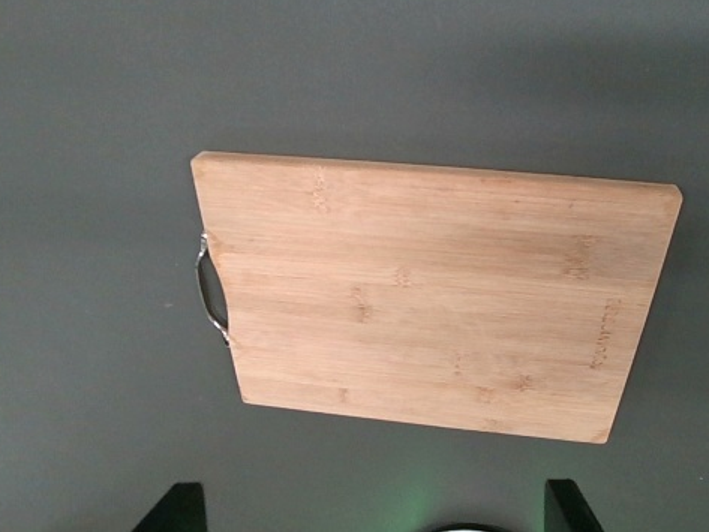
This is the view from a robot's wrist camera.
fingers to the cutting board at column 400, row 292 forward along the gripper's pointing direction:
0.280 m.
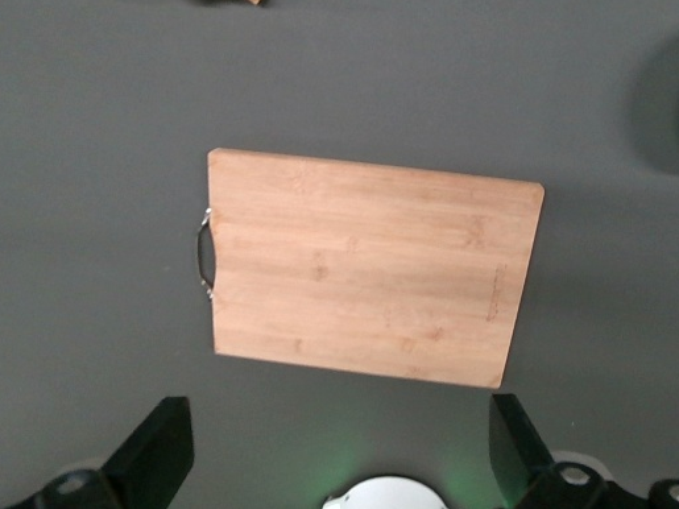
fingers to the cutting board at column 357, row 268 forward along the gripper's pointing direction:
0.372 m.
